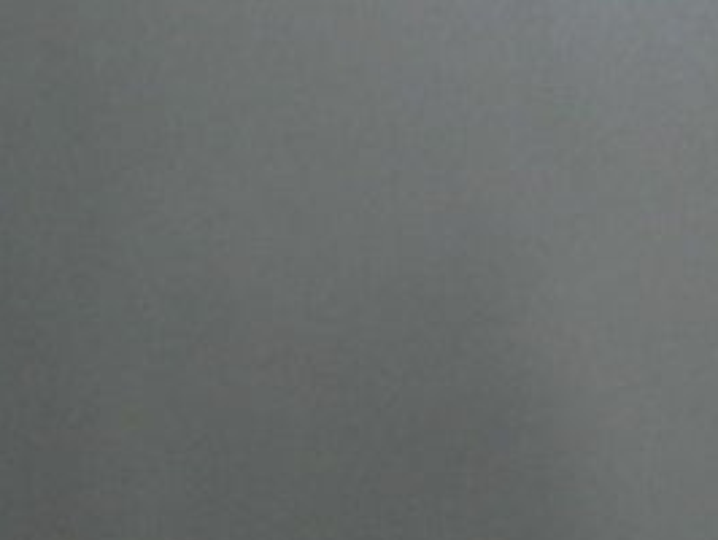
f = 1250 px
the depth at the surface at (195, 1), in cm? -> About 33.5 centimetres from the camera.
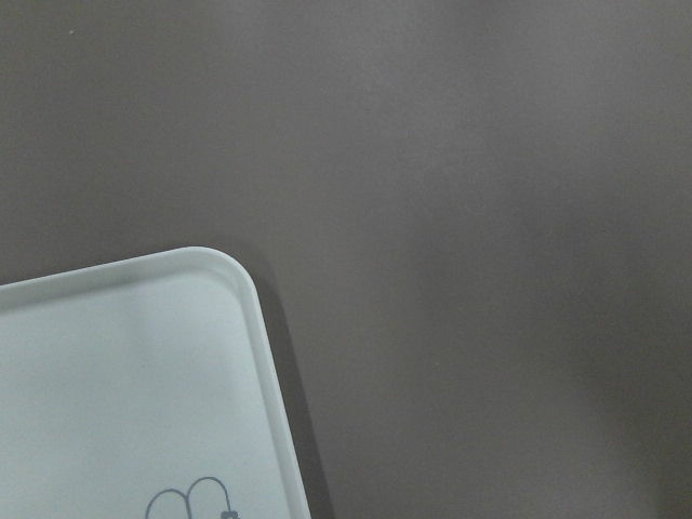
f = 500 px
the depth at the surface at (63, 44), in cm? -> About 31.1 centimetres from the camera.
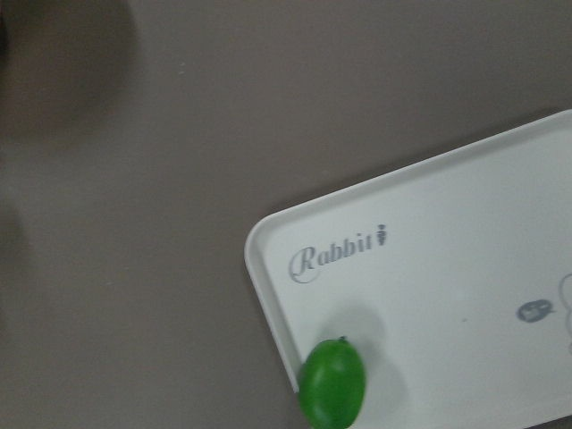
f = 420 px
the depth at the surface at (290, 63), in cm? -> About 34.3 centimetres from the camera.
